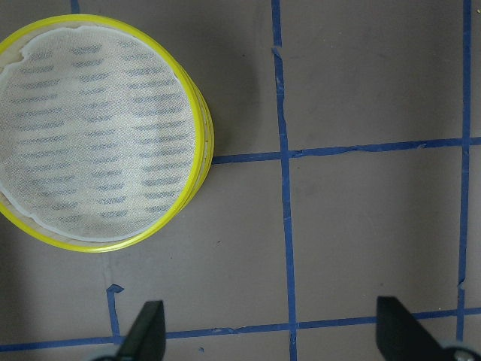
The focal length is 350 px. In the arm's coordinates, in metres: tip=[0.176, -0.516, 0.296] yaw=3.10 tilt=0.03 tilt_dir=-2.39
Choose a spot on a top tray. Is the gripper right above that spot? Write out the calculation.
Top tray: at (98, 135)
Spot straight below the gripper: (248, 207)
Error right in the picture ≈ -0.153 m
Error up in the picture ≈ 0.093 m
Picture right, in the arm's axes = (cos(yaw), sin(yaw)) = (cos(3.10), sin(3.10)) = (-0.999, 0.042)
Picture up, in the arm's axes = (-sin(yaw), cos(yaw)) = (-0.042, -0.999)
Move = error right × picture right + error up × picture up = -0.153 × (-0.999, 0.042) + 0.093 × (-0.042, -0.999) = (0.149, -0.099) m
New position = tip + move = (0.176, -0.516) + (0.149, -0.099) = (0.325, -0.615) m
Distance to move = √(0.149² + (-0.099)²) = 0.179 m
Lined up (within 0.02 m)? 0.179 ≥ 0.02, so no
